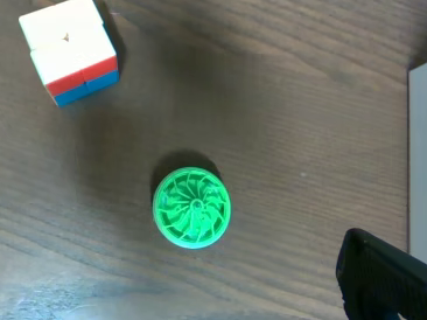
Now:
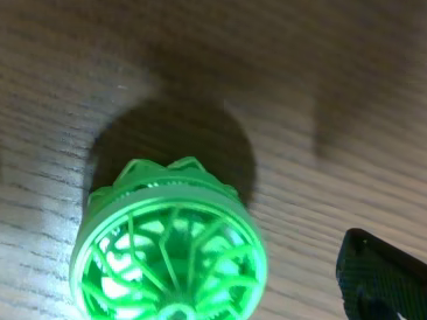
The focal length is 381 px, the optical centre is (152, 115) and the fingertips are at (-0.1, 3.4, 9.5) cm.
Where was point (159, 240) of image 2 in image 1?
[185, 186]
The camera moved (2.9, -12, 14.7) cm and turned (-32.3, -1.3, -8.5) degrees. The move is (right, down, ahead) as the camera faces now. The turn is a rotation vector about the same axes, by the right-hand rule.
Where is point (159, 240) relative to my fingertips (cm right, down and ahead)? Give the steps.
Same point in image 1: (185, 186)
Lens distortion: small
Corrected for the turn = (185, 186) rotated by (32.3, 1.3, 8.5) degrees = (201, -31)
Disparity in y = -31 - 240 = -271 px
Pixels from centre = -31 - 115 = -146 px
Depth = (focal length · move down - pixels from centre · move ahead) / disparity = (381 · (-12) - (-146) · 14.7) / (-271) = (-4572 - (-2146.2)) / (-271) = -2425.8 / (-271) = 9.0 cm
Right of the camera = (x - centre x) · depth / focal length = (159 - 152) · 9.0 / 381 = 0.2 cm
Down from the camera = (y - centre y) · depth / focal length = (240 - 115) · 9.0 / 381 = 3.0 cm
Offset = (right, down, depth) - fingertips = (0.2, 3.0, 9.0) - (-0.1, 3.4, 9.5) = (0.3, -0.4, -0.5) cm
Is that point where the fingertips would close? yes
